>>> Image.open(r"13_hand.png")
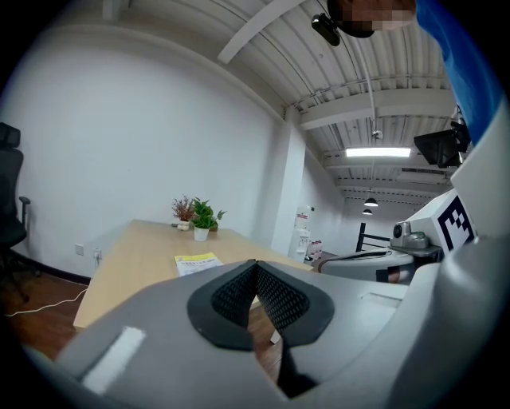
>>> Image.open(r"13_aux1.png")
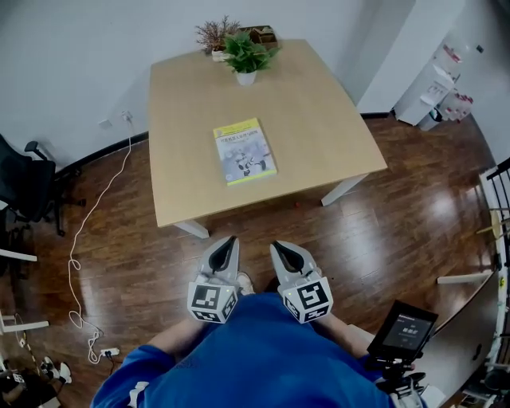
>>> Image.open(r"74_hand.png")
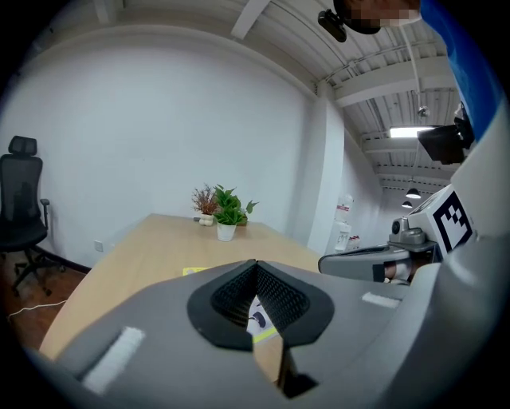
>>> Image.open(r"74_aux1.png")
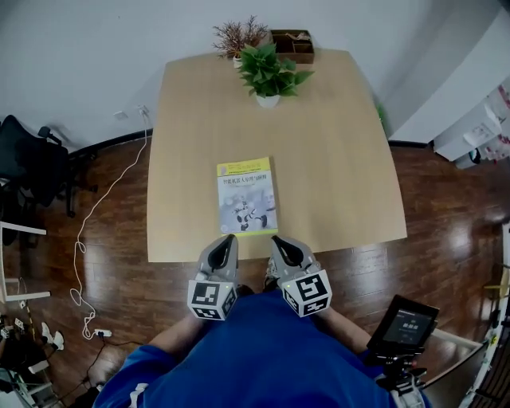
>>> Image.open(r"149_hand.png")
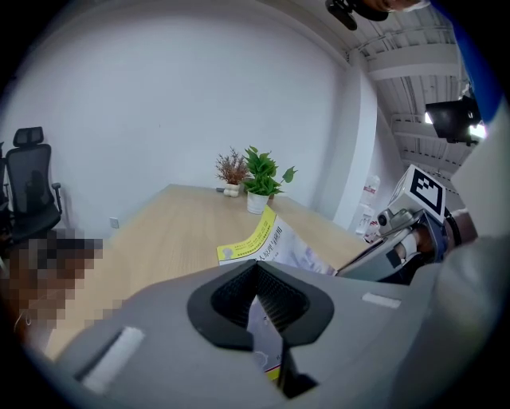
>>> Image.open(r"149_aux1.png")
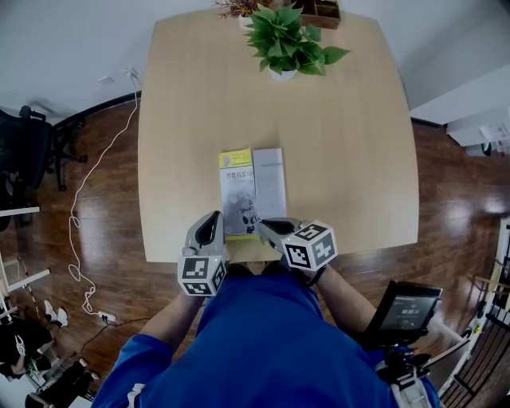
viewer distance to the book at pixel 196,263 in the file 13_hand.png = 0.5 m.
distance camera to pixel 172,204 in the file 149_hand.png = 0.5 m.
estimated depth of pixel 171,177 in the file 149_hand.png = 0.8 m.
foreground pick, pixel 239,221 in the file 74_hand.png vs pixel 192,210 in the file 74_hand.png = Pixel 239,221 in the file 74_hand.png.
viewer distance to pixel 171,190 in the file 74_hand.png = 0.8 m.
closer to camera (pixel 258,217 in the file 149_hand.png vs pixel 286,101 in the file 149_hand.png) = Pixel 258,217 in the file 149_hand.png.
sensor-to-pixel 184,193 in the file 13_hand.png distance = 1.1 m.
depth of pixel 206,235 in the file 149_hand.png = 0.3 m.
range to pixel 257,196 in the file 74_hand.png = 1.2 m.
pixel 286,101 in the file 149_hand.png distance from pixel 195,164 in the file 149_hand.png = 0.9 m.
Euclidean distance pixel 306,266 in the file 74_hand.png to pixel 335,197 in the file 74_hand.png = 1.4 m.
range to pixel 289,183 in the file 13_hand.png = 1.8 m.
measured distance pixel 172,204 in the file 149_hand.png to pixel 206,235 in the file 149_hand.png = 0.3 m.
